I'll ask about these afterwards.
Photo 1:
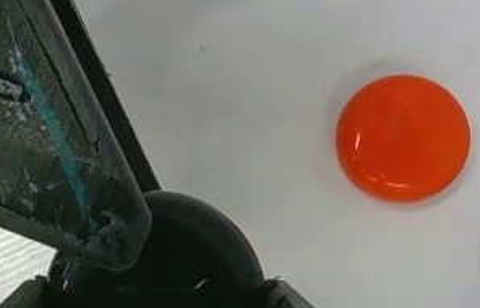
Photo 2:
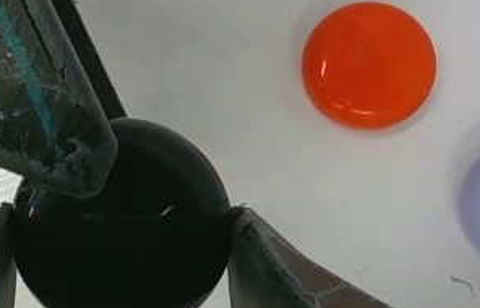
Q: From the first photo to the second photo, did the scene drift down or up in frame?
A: up
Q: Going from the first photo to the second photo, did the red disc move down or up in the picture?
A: up
